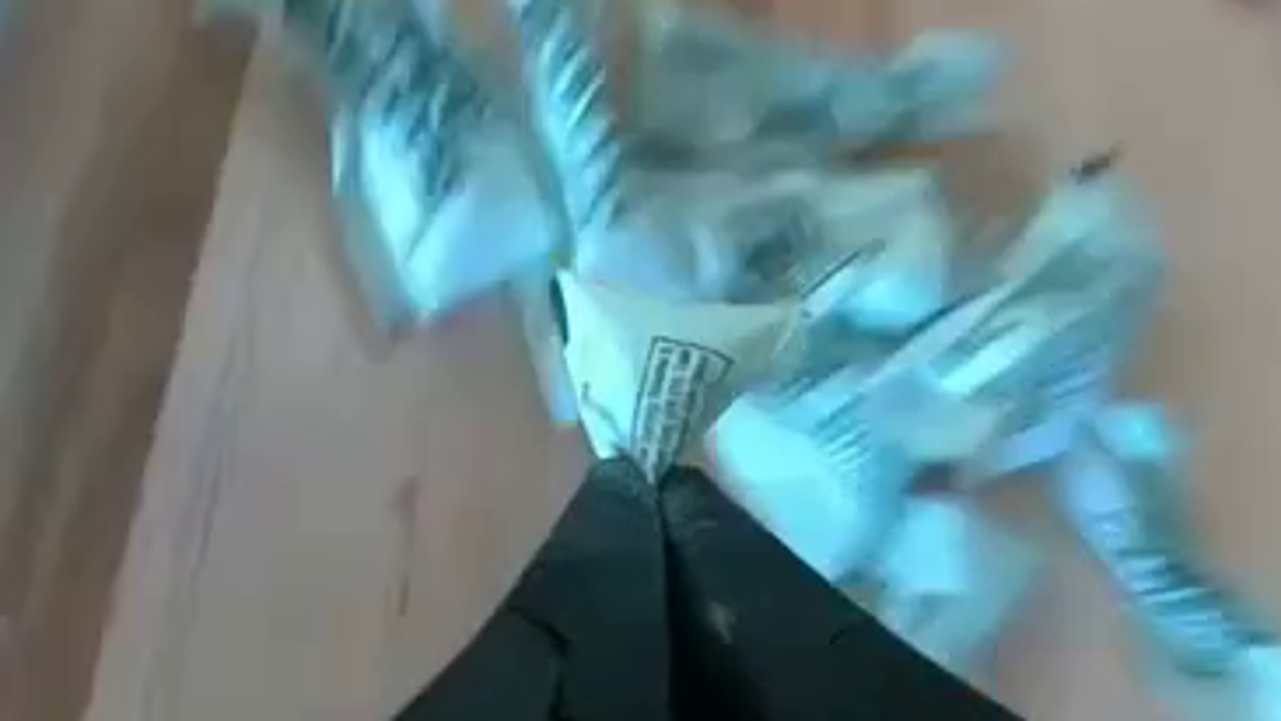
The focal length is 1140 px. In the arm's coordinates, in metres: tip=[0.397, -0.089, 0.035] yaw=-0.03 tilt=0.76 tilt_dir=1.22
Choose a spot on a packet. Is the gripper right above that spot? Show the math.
Packet: pixel (435, 183)
Spot straight below the gripper: (555, 584)
Error right in the picture ≈ -0.019 m
Error up in the picture ≈ 0.046 m
Picture right, in the arm's axes = (cos(yaw), sin(yaw)) = (cos(-0.03), sin(-0.03)) = (1.000, -0.030)
Picture up, in the arm's axes = (-sin(yaw), cos(yaw)) = (0.030, 1.000)
Move = error right × picture right + error up × picture up = -0.019 × (1.000, -0.030) + 0.046 × (0.030, 1.000) = (-0.018, 0.047) m
Goal = tip + move = (0.397, -0.089) + (-0.018, 0.047) = (0.379, -0.042) m
Distance to move = √((-0.018)² + 0.047²) = 0.050 m
Lined up (within 0.02 m)? 0.050 ≥ 0.02, so no
